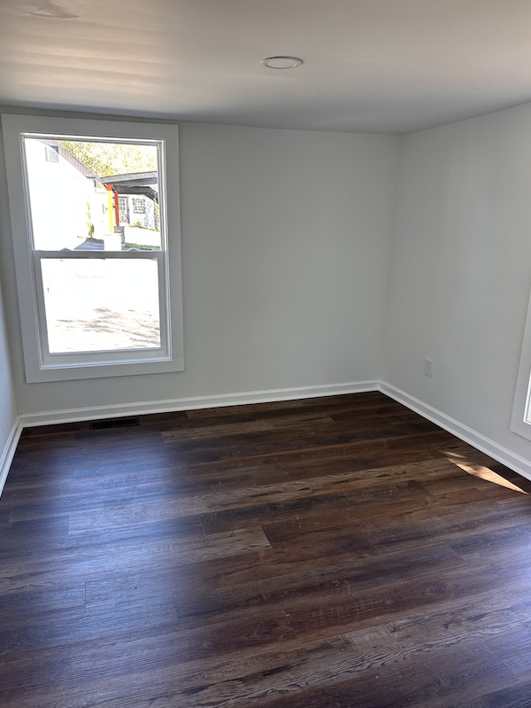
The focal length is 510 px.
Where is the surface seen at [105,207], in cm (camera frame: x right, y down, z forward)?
(-115, -105, 373)

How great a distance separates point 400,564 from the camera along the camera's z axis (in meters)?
2.37

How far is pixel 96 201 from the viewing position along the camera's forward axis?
3.70 meters

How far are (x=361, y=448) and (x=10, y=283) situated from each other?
106 inches

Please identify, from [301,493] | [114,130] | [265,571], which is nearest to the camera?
[265,571]

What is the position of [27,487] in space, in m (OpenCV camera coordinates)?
(-1.37, 0.77, 2.94)

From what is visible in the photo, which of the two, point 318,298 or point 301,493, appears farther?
point 318,298

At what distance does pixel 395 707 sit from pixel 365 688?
110 millimetres

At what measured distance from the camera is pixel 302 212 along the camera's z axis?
13.7 ft

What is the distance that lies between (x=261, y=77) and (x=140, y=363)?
2276 mm

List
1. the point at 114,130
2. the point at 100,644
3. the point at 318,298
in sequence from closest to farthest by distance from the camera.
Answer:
1. the point at 100,644
2. the point at 114,130
3. the point at 318,298

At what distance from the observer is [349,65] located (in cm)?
226

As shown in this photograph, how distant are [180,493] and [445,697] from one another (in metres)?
1.68

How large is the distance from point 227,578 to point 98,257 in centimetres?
250

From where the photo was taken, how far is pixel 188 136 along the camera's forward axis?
376 centimetres

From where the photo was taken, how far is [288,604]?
2108 mm

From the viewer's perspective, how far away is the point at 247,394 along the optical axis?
4373mm

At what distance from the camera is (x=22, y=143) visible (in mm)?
3428

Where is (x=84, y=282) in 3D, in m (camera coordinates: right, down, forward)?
(-1.33, -0.53, 3.78)

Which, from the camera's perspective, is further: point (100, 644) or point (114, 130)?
point (114, 130)

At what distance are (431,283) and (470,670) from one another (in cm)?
281

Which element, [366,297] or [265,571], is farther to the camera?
[366,297]

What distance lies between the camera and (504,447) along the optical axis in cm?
337
